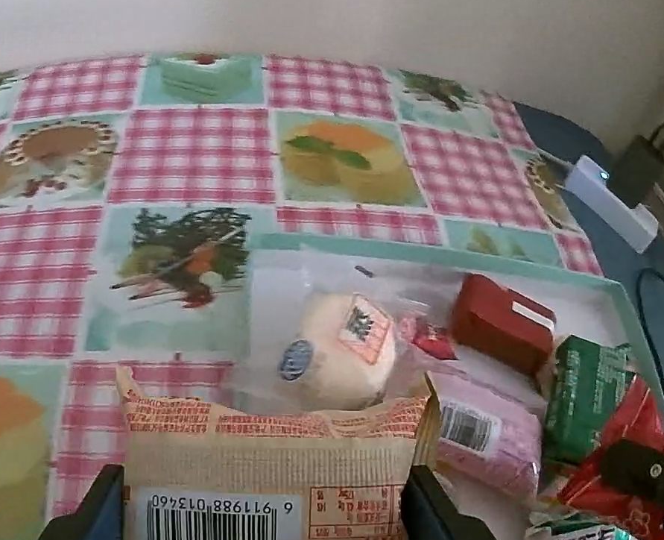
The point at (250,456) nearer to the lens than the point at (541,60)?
Yes
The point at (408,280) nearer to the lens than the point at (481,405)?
No
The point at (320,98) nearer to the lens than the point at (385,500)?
No
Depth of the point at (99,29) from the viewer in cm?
40.2
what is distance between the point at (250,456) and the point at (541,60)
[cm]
59.8
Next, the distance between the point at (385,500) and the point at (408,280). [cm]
21.3
